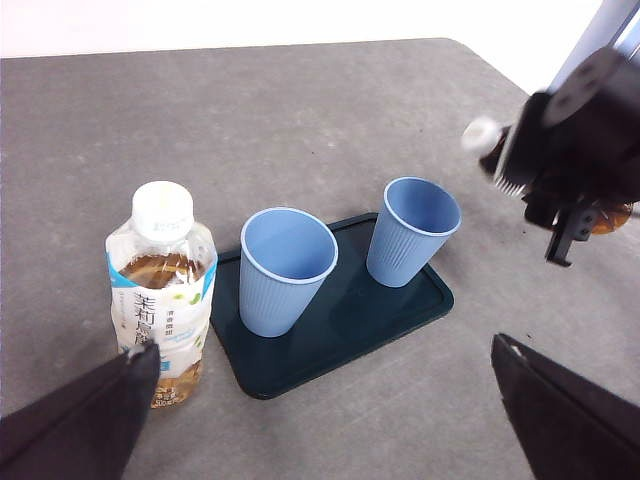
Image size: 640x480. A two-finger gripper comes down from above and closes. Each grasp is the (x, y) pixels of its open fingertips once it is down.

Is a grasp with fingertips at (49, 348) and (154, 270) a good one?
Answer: No

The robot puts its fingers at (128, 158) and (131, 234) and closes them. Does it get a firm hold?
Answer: No

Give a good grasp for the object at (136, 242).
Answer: [[94, 251], [226, 232]]

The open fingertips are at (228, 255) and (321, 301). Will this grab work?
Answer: Yes

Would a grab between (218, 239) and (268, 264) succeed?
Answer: Yes

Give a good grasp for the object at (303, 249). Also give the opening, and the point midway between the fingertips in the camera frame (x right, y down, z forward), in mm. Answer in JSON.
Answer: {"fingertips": [[227, 260], [323, 301]], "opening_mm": 90, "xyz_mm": [-45, 34, 390]}

